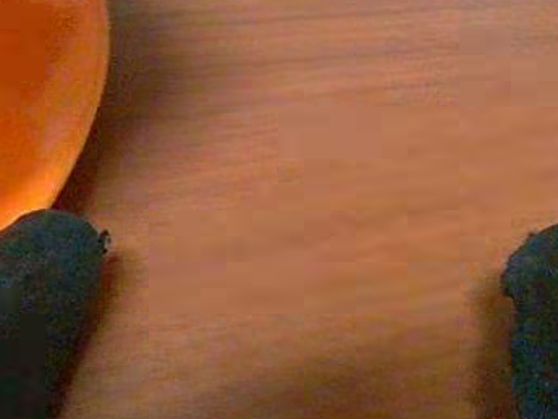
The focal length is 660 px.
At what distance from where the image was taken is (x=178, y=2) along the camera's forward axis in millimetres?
176

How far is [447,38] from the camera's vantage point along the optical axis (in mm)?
182

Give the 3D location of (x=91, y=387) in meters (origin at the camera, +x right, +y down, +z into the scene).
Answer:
(-0.028, 0.026, 0.097)

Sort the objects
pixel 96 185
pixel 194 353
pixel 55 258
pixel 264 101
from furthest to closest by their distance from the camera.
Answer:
pixel 264 101 → pixel 96 185 → pixel 194 353 → pixel 55 258

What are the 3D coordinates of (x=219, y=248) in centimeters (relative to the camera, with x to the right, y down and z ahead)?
(-1.1, 0.7, 11.7)

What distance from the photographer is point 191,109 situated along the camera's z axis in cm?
14.3

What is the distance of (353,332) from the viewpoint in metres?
0.109

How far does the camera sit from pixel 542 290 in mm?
90

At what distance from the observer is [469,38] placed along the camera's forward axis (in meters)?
0.184

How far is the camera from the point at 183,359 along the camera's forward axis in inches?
4.01

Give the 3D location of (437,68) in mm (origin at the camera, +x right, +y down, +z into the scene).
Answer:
(41, -37, 169)

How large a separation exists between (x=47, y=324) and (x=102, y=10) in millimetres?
81

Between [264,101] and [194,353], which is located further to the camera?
[264,101]

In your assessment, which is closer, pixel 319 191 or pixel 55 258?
pixel 55 258

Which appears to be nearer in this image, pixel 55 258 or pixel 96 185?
pixel 55 258

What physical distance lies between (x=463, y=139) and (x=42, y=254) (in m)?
0.101

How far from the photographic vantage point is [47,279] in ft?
0.262

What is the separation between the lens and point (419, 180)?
0.450 ft

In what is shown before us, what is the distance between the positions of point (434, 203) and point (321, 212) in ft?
0.079

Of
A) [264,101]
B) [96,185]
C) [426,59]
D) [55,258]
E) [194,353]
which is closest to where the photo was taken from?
[55,258]

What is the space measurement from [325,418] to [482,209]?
0.058 meters

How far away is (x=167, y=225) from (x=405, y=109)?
67 mm

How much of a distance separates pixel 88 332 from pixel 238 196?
39 millimetres
